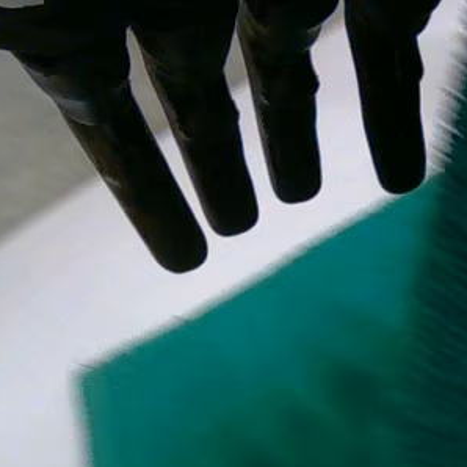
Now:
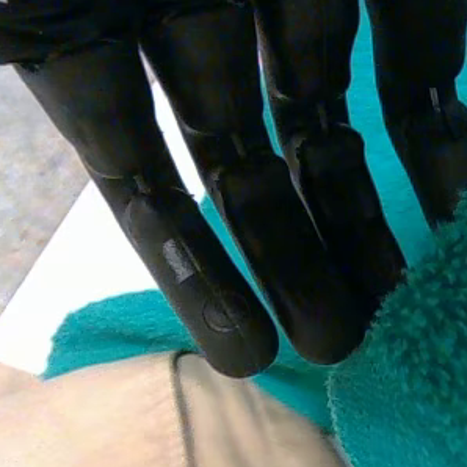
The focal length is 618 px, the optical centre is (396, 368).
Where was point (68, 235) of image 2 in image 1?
out of view
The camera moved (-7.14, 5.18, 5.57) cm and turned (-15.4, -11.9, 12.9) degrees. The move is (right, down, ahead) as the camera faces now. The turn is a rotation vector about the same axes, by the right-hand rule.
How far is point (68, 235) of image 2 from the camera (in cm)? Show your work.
Same point in image 1: out of view, so can't triangulate
Depth by eye: about 47.9 cm
